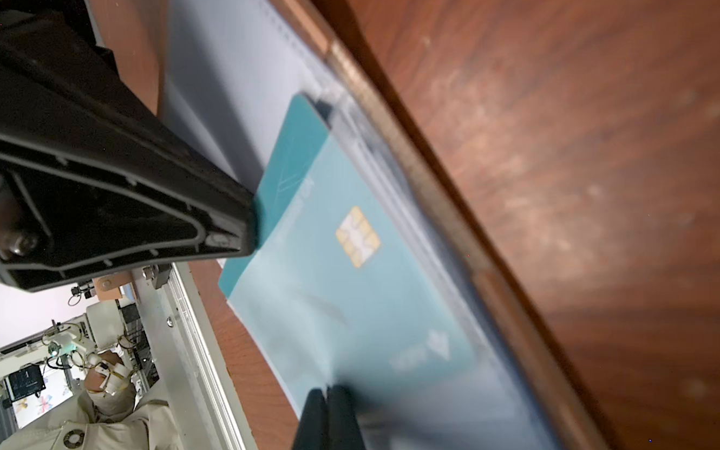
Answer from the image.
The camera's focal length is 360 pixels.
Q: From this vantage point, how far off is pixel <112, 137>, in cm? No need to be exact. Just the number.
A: 9
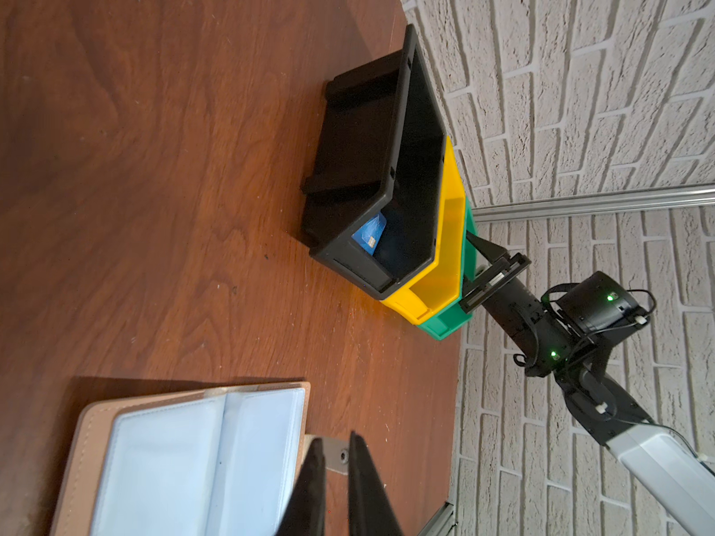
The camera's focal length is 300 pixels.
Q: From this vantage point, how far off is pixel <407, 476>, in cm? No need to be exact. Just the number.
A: 48
